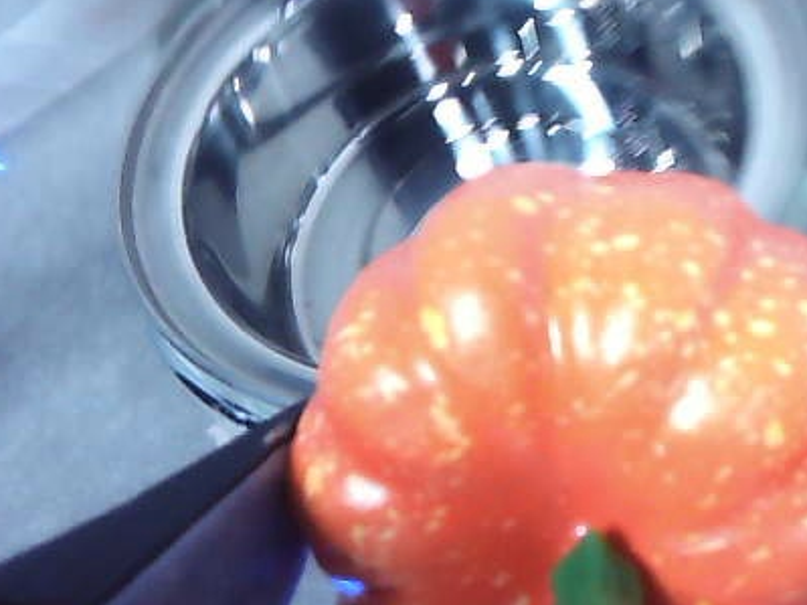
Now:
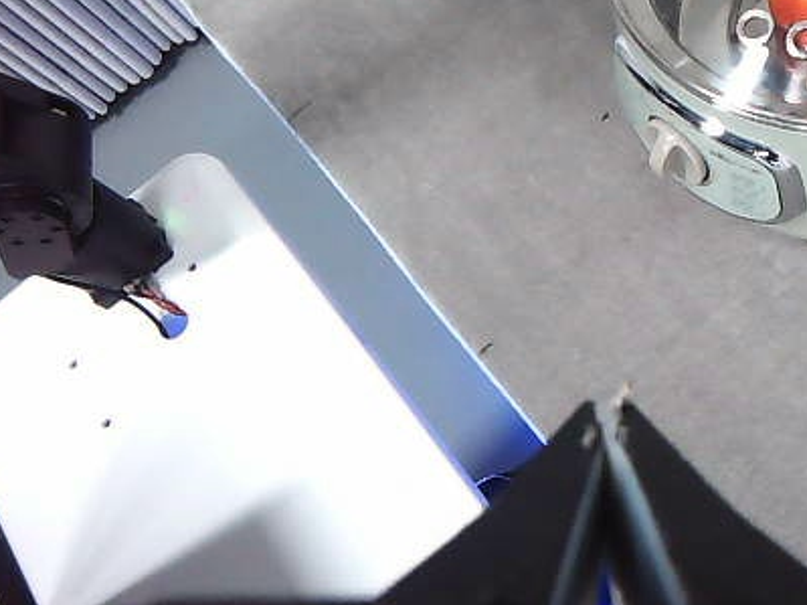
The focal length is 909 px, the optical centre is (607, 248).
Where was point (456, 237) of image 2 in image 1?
out of view
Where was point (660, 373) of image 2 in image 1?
out of view
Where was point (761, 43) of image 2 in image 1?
hidden
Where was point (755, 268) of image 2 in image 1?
hidden
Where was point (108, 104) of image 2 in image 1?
out of view
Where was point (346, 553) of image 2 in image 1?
out of view
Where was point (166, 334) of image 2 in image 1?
out of view
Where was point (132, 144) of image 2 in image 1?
out of view
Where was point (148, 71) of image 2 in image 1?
out of view
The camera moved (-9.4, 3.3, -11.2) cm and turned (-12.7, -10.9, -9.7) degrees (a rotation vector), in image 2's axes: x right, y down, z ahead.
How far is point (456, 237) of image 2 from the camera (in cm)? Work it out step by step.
In image 1: out of view, so can't triangulate
Depth by eye ≈ 54.1 cm
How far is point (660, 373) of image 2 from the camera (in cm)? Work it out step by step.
In image 1: out of view, so can't triangulate
Depth by eye ≈ 48.6 cm
